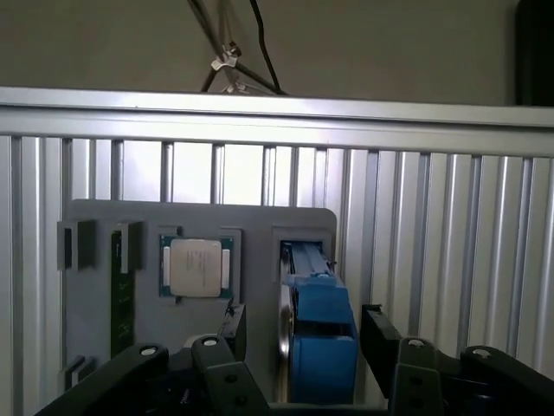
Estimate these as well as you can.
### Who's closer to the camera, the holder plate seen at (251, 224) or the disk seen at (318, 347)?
disk

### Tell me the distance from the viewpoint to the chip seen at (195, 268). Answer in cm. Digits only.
24.5

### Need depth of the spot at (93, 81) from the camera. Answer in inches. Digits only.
41.0

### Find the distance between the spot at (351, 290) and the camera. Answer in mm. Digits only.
267

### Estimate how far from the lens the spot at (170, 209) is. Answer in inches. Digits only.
10.1

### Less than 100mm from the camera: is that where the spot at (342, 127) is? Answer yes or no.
No.

